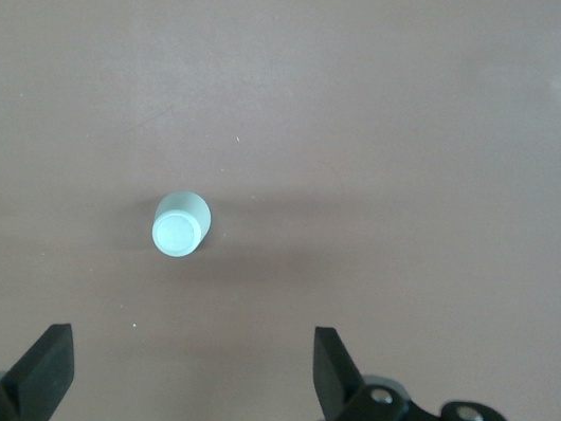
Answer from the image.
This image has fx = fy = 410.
hand lateral shift for the mint cup - Left: 3.6 cm.
the mint cup ahead of fingertips along the tool axis - 30.4 cm.
